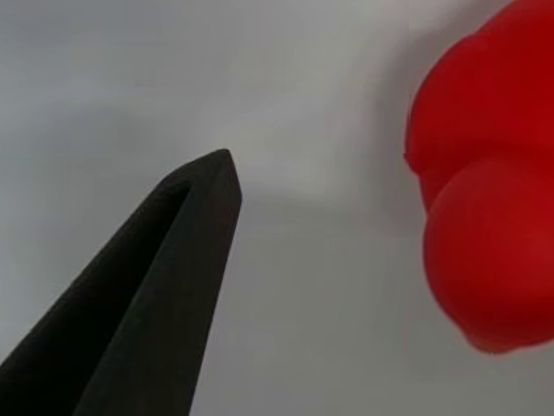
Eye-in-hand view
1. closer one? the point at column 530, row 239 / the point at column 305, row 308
That would be the point at column 530, row 239.
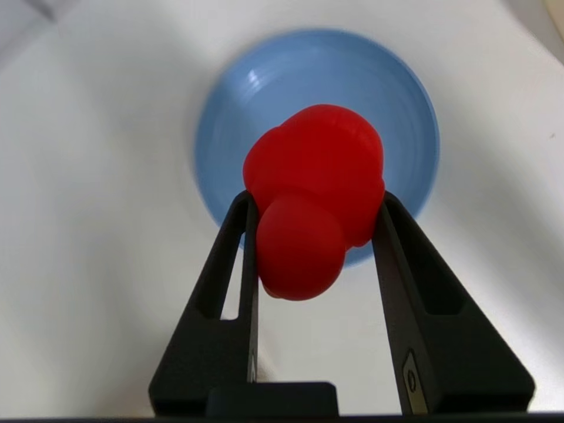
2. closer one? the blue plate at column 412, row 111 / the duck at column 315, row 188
That would be the duck.
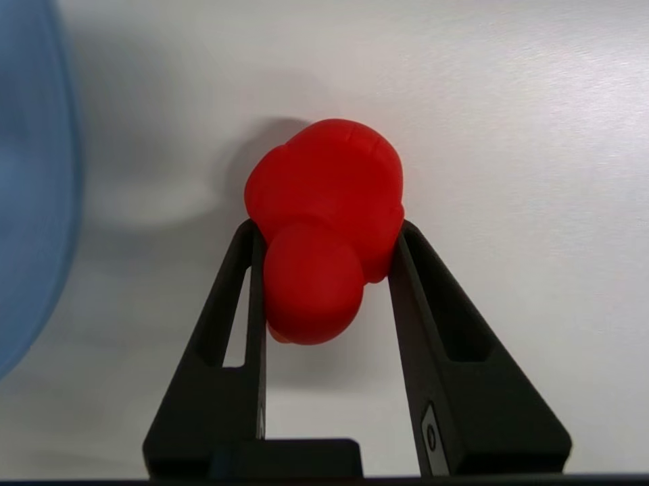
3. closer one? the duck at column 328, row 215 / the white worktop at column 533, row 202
That would be the duck.
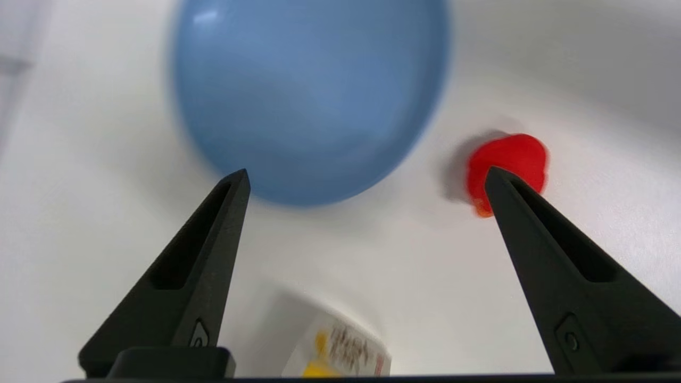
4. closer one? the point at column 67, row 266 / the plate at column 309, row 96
That would be the plate at column 309, row 96.
